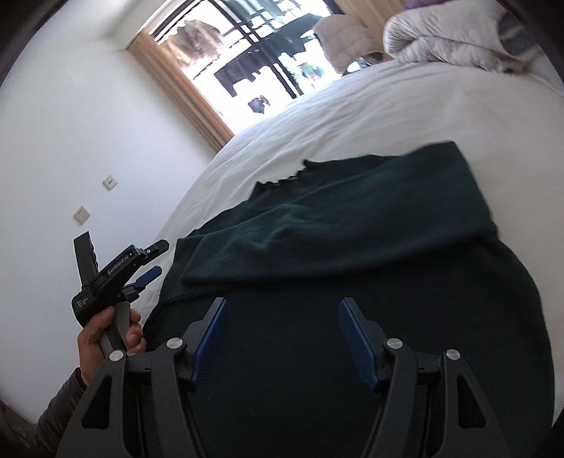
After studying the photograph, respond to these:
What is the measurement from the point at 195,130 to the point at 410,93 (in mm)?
2287

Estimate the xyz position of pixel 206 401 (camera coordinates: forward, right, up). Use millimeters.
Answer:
(140, -64, -132)

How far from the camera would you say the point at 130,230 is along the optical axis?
122.4 centimetres

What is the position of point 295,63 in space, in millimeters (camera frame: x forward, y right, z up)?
(2310, 180, 2616)

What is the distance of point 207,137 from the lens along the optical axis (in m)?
2.107

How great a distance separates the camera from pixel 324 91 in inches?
34.61

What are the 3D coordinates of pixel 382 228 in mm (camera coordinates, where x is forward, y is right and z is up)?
(163, 81, 13)

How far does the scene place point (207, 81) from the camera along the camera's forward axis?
2626 millimetres

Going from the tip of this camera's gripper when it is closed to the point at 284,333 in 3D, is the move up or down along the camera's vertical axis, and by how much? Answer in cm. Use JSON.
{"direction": "down", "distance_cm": 3.2}

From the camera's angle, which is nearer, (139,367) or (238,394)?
(139,367)

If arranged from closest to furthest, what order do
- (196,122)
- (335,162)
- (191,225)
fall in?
(335,162)
(191,225)
(196,122)

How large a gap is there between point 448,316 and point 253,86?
3741 millimetres

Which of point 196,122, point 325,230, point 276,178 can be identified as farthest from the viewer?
point 196,122

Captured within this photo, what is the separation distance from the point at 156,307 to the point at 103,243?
121.3 centimetres

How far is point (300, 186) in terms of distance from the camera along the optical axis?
0.294 meters

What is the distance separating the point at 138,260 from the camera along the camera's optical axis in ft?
0.711

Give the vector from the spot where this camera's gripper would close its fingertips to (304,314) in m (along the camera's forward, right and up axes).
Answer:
(0.035, 0.016, -0.018)

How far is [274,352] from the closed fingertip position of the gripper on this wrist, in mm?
49

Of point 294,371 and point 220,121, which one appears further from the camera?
point 220,121

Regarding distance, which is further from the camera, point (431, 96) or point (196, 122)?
point (196, 122)

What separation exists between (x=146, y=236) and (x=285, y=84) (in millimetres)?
2029

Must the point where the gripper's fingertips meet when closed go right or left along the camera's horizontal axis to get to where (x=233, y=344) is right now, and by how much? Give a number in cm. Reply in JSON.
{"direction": "left", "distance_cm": 4.4}

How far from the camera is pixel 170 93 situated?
171.2cm

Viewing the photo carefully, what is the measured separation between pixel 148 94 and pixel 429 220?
2.569 m

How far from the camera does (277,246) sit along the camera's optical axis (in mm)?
214

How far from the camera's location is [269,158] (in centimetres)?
51.4

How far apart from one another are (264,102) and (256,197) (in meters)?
3.424
